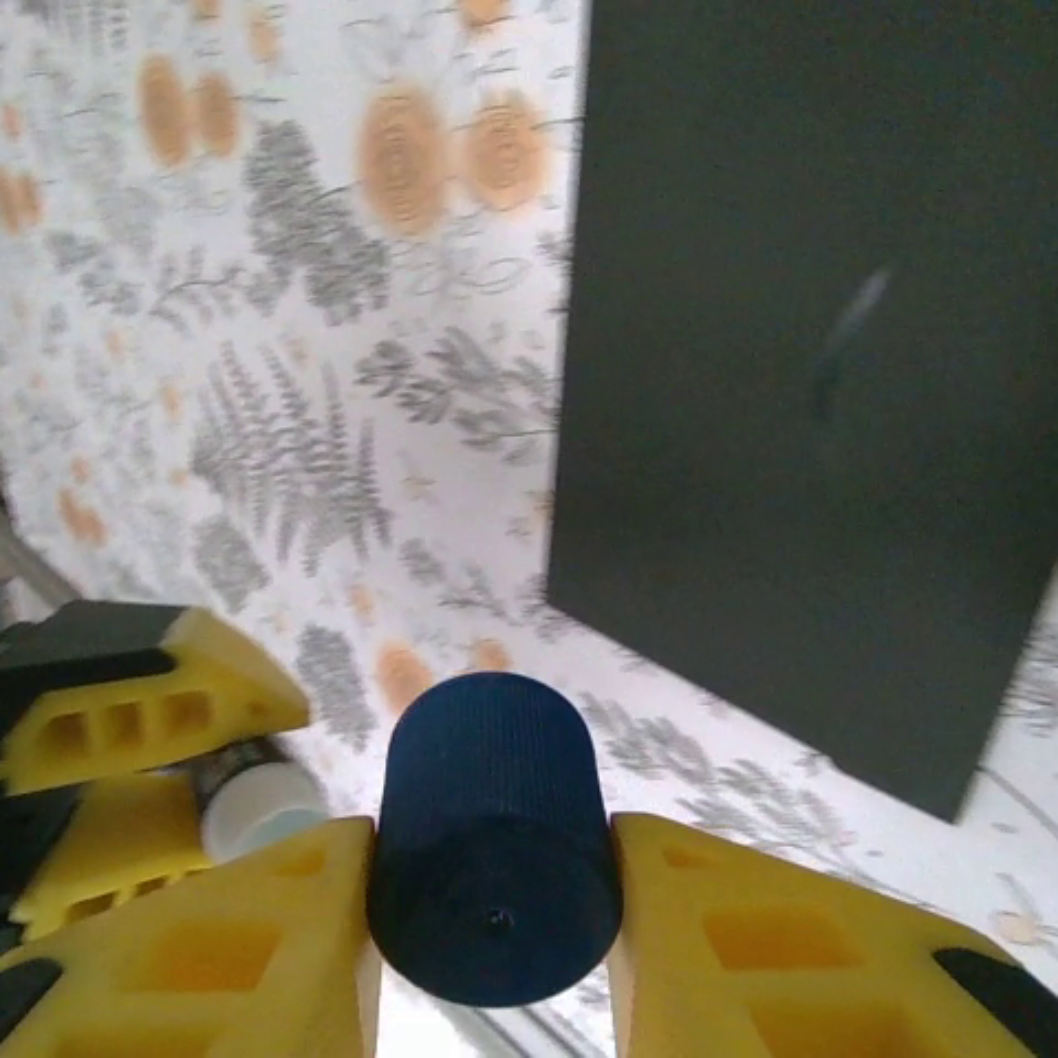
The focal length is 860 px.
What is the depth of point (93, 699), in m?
0.170
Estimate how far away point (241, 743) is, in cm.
18.5
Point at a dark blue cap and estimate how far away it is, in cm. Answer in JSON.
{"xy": [494, 871], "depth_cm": 7.9}
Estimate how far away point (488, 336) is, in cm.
25.1
